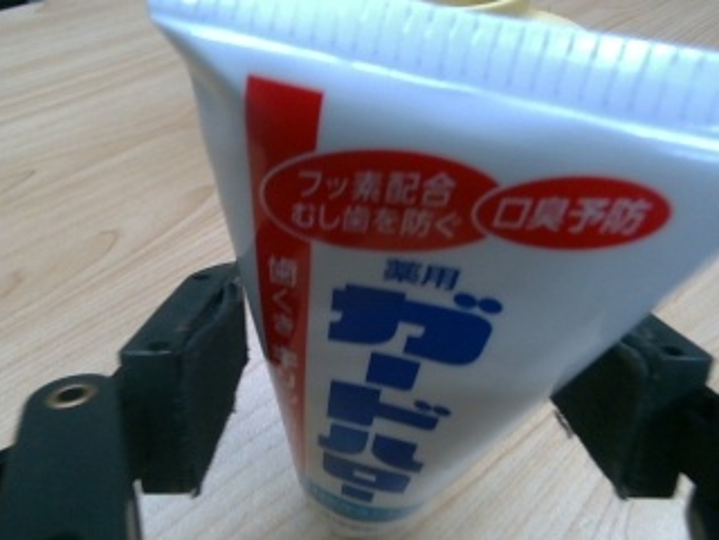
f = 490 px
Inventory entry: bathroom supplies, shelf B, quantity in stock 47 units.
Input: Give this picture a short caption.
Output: Gripper around a tube with Japanese labelling
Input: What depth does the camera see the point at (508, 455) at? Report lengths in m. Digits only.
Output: 0.174
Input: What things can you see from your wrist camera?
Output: I can see a white tube with red and blue Japanese lettering, black gripper fingers, a wood-grain surface, and part of something yellowish at the top edge.
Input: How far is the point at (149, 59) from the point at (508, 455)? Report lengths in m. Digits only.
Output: 0.300
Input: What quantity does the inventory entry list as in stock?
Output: 47 units
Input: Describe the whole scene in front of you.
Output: A white tube printed with Japanese text stands cap-end down between two black gripper fingers, with its flat crimped end at the top. It has a red stripe, two red ovals and large blue lettering. Behind it is a light wood-grain surface, with part of a yellowish object just visible at the top edge.
